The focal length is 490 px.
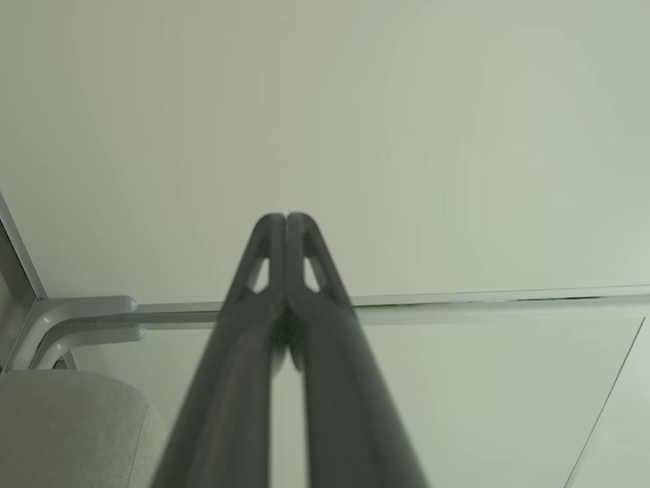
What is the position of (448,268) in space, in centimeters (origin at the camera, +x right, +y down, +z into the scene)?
(22.2, 4.2, 90.0)

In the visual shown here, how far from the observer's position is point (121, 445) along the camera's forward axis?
2.058 ft

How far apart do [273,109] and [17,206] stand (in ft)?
1.50

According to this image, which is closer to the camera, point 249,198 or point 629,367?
point 249,198

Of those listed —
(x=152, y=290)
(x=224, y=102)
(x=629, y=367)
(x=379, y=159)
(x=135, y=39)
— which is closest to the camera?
(x=135, y=39)

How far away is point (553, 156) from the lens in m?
0.76

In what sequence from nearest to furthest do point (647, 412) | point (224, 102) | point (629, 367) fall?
point (224, 102) < point (629, 367) < point (647, 412)

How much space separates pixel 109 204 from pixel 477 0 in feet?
2.05

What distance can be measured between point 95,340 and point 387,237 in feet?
2.00

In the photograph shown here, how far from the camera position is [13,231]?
2.602 feet

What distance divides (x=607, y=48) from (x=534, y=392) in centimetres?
74.9

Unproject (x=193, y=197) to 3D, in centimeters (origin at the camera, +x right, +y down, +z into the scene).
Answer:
(-21.1, -7.7, 77.2)

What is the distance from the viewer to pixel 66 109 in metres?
0.66

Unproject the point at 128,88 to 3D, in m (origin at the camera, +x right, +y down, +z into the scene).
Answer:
(-0.275, -0.218, 0.649)

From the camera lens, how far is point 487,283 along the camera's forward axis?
931mm

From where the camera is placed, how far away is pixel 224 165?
0.74 metres

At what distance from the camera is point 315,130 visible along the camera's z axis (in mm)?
709

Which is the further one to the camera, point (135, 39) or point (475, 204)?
point (475, 204)

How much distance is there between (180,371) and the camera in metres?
1.05

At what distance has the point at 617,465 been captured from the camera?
132.3 cm

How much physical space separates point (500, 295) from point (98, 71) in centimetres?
78.9

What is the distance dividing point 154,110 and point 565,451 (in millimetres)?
1238
